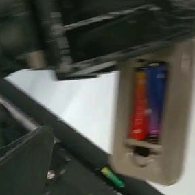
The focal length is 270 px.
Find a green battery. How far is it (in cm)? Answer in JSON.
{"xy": [111, 177], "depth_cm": 44.4}
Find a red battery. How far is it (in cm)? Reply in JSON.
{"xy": [138, 105], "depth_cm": 17.4}
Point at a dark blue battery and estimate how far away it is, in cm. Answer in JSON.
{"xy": [156, 99], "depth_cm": 16.8}
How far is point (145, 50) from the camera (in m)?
0.143
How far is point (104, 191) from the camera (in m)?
0.437
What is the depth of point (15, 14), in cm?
15.5
